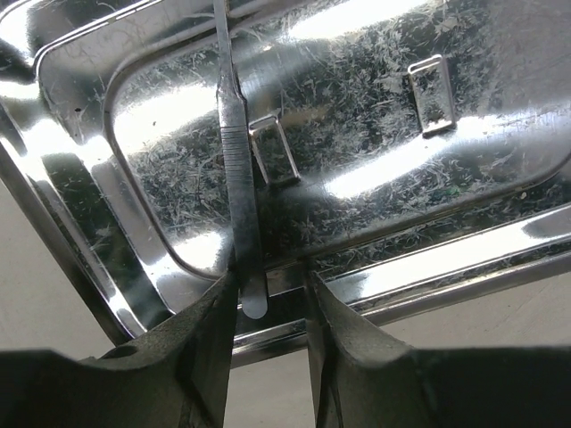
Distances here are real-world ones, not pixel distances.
Going straight from the spot at (239,323) to the spot at (540,186) covers 13.5 centimetres.
Going straight from the spot at (148,98) to the spot at (171,123) covers 1.1 centimetres.
Going straight from the spot at (401,258) to the spot at (111,238) covers 11.9 centimetres.
In this image, the depth of the spot at (401,258) is roughly 14.4 centimetres.
The z-distance from the camera to the spot at (239,323) is 15.5 centimetres.
The picture puts the spot at (148,98) at a depth of 12.1 centimetres.
